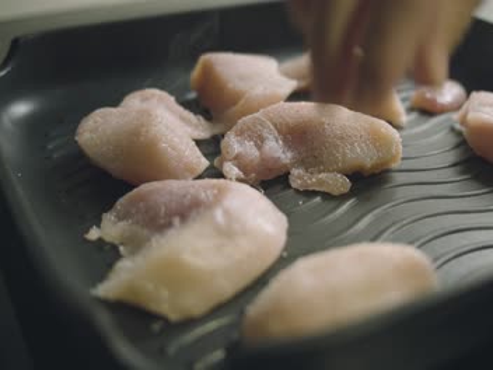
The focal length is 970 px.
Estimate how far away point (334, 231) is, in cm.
44.2
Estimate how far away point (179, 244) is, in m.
0.395
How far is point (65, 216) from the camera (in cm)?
45.0
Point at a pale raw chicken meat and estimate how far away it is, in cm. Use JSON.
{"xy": [189, 244], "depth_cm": 39.5}
